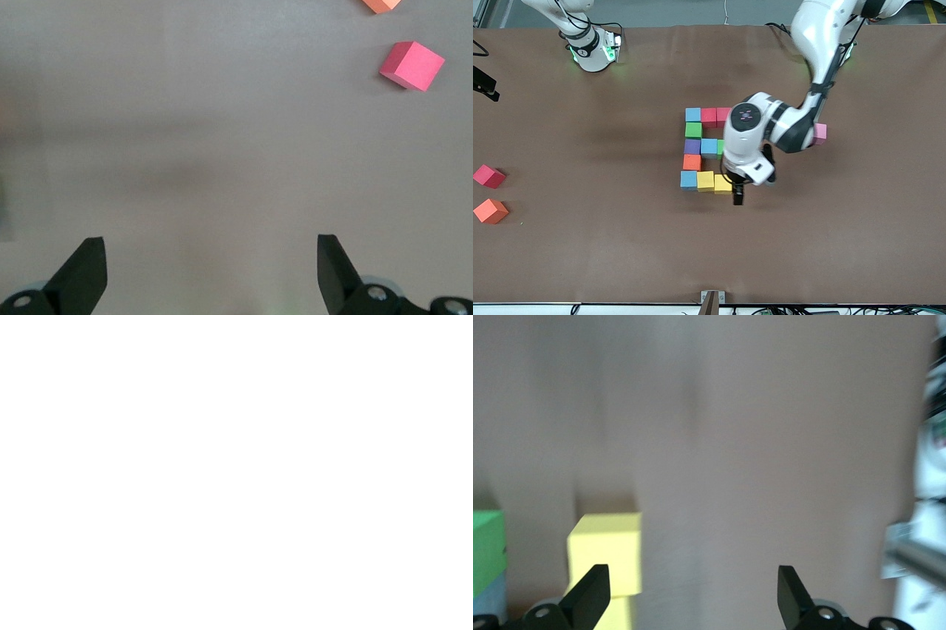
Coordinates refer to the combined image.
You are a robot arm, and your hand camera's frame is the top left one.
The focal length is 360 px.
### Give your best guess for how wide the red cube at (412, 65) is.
Approx. 8.2 cm

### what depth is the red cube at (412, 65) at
Approx. 57.2 cm

